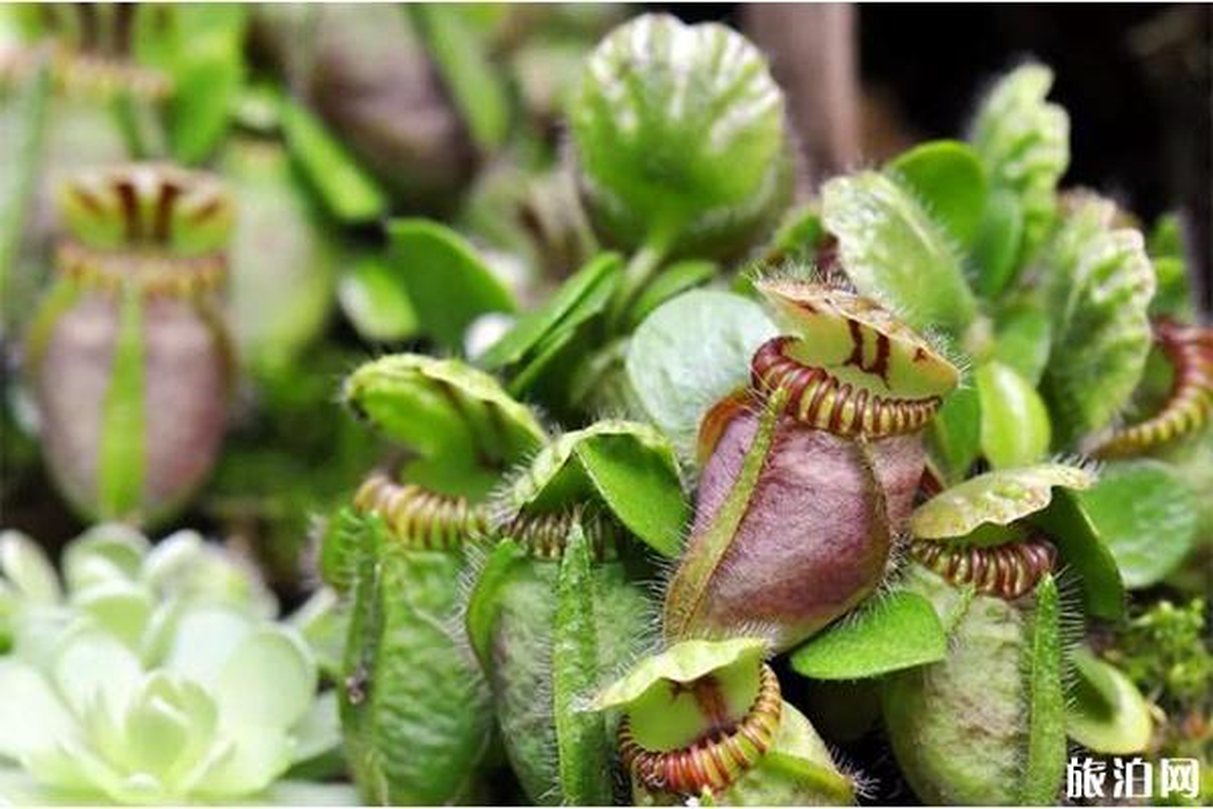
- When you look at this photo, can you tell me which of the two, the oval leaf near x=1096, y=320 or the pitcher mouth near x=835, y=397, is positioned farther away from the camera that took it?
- the oval leaf
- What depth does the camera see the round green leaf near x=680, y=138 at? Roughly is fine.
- 28 centimetres
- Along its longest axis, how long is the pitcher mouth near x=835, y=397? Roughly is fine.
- 2 centimetres
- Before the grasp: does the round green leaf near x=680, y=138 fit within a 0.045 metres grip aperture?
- yes
